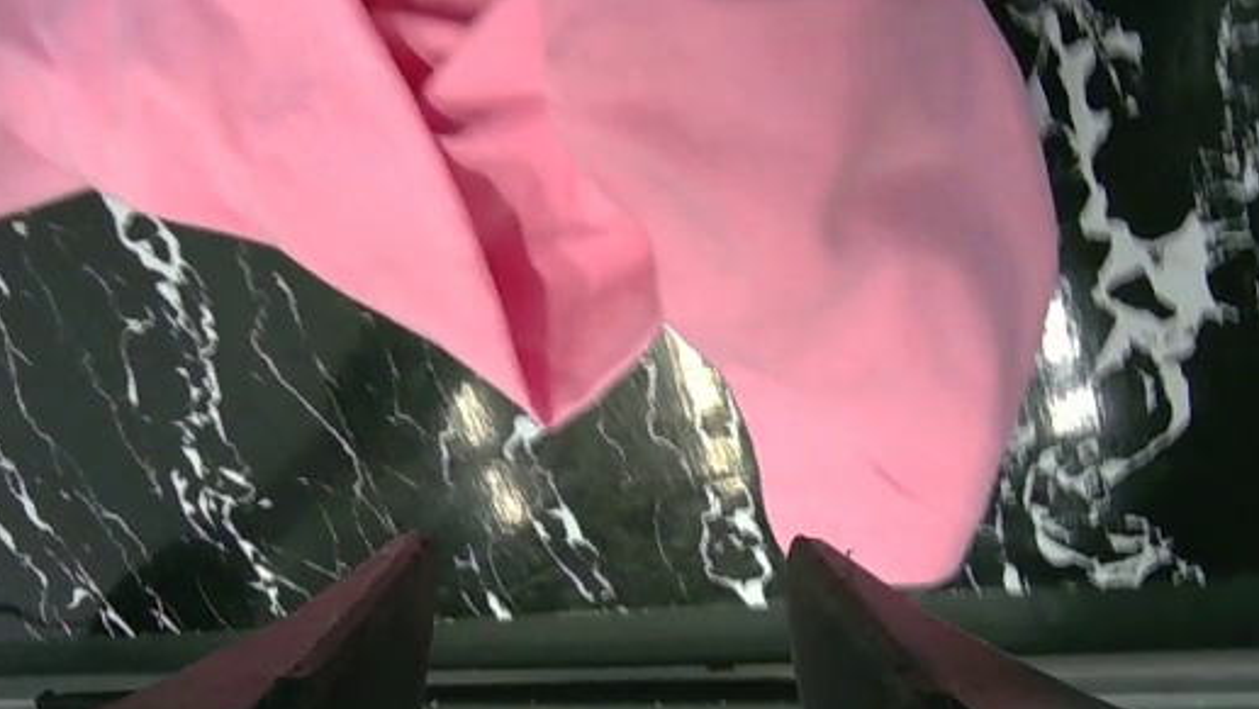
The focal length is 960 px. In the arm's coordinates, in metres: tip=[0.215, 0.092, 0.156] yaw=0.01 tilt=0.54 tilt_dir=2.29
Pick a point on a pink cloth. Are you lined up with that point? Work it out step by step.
Pink cloth: pixel (563, 98)
Spot straight below the gripper: (760, 340)
Error right in the picture: about -0.040 m
Error up in the picture: about 0.057 m
Picture right, in the arm's axes = (cos(yaw), sin(yaw)) = (cos(0.01), sin(0.01)) = (1.000, 0.010)
Picture up, in the arm's axes = (-sin(yaw), cos(yaw)) = (-0.010, 1.000)
Move = error right * picture right + error up * picture up = -0.040 * (1.000, 0.010) + 0.057 * (-0.010, 1.000) = (-0.041, 0.057) m
Target = tip + move = (0.215, 0.092) + (-0.041, 0.057) = (0.174, 0.149) m
Length of the move = sqrt((-0.041)^2 + 0.057^2) = 0.070 m
Lined up (within 0.02 m)? 0.070 >= 0.02, so no
